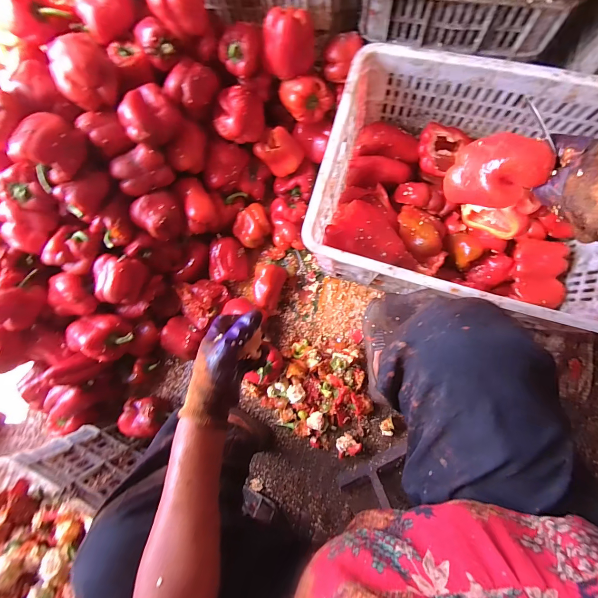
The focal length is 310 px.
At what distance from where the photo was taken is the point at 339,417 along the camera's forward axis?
2.434 feet

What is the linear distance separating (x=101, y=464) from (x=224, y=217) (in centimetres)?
58.3

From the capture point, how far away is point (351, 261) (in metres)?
0.493

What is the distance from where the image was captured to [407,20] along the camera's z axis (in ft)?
1.825

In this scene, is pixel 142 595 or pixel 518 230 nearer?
pixel 142 595

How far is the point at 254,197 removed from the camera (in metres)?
0.768

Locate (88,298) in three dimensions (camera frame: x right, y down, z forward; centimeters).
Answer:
(-45.2, -0.1, 66.6)

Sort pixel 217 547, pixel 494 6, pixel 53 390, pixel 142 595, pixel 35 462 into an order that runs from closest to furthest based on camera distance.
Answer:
pixel 142 595, pixel 217 547, pixel 494 6, pixel 35 462, pixel 53 390

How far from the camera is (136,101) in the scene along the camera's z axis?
555mm

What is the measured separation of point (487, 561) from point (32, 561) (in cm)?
70.1

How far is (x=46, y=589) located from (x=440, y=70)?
106.7 cm

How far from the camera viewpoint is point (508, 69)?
1.588ft

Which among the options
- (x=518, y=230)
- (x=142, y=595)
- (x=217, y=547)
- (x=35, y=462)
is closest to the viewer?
(x=142, y=595)

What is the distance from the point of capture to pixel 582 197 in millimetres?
310

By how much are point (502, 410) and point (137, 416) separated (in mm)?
727

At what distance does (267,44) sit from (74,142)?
39.6 cm

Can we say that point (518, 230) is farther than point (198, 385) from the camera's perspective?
Yes

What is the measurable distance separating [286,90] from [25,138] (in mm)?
478

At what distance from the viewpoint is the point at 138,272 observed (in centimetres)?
67.9

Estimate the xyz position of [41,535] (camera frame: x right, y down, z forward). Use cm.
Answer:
(-45.2, 41.4, 54.8)

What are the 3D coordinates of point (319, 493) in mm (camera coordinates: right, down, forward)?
(48, 466, 757)

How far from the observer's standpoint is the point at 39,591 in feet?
1.688

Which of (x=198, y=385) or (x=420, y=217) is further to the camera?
(x=420, y=217)
